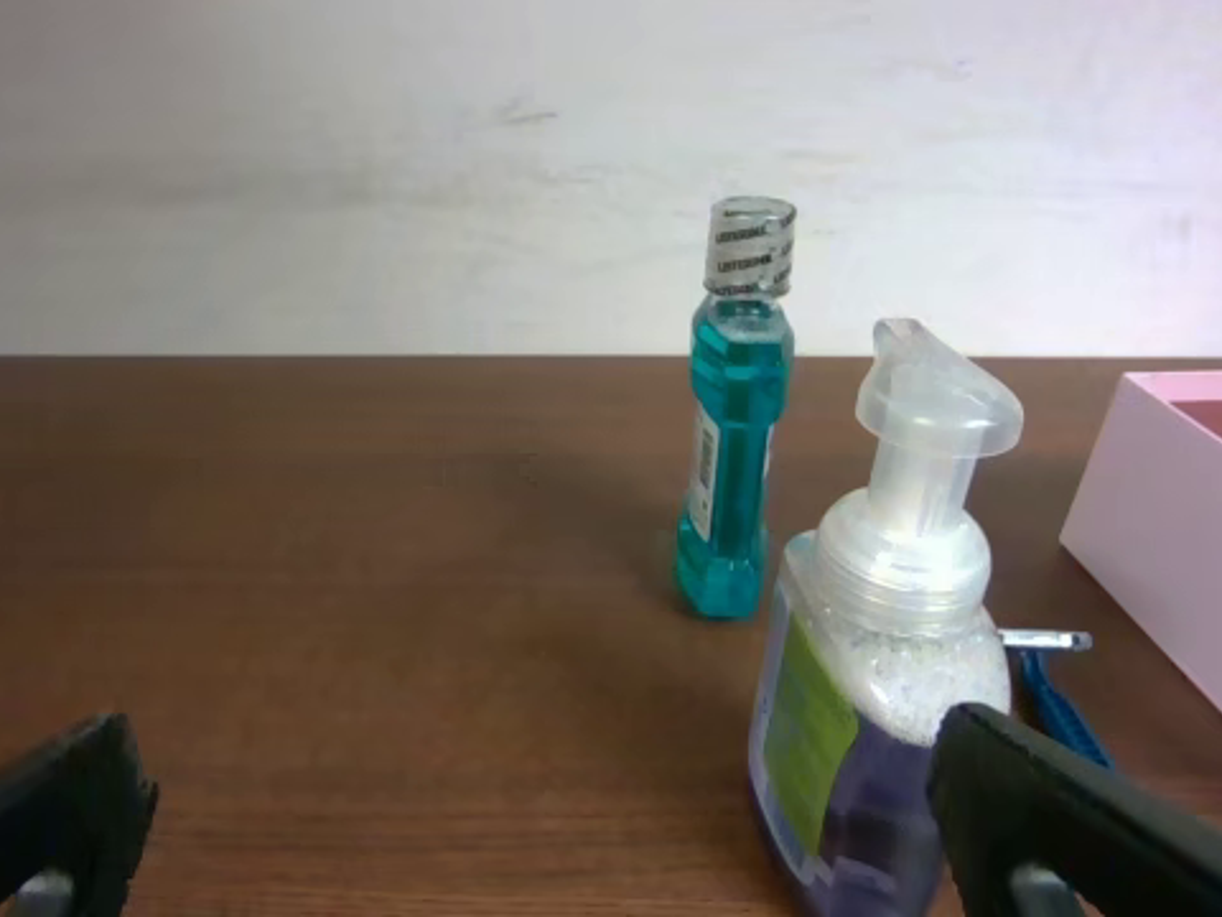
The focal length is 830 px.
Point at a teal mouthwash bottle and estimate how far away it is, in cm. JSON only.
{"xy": [739, 327], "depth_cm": 31.3}
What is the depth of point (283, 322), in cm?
62.1
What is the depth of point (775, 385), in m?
0.32
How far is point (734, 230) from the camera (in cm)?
30.0
